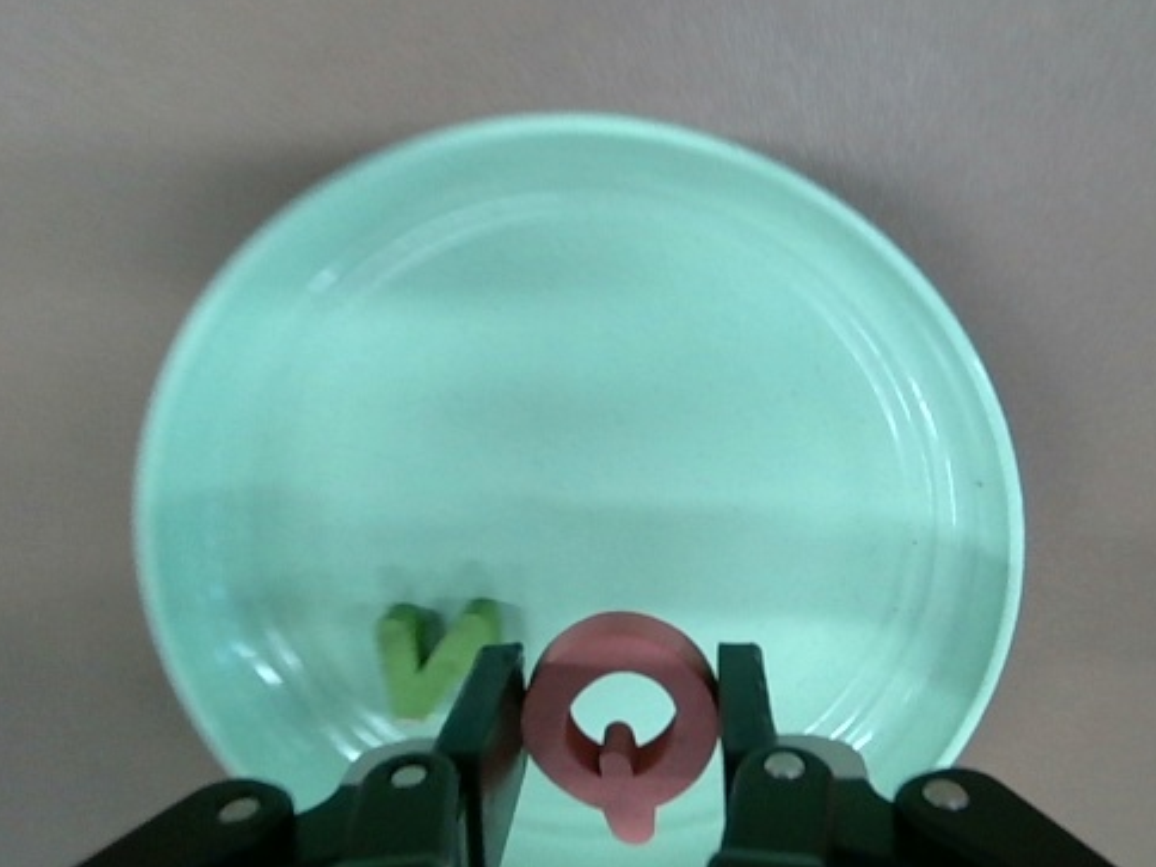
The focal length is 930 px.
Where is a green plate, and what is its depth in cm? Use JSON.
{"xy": [564, 366], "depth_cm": 21.8}
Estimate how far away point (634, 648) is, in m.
0.144
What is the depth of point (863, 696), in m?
0.226
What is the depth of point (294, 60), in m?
0.207
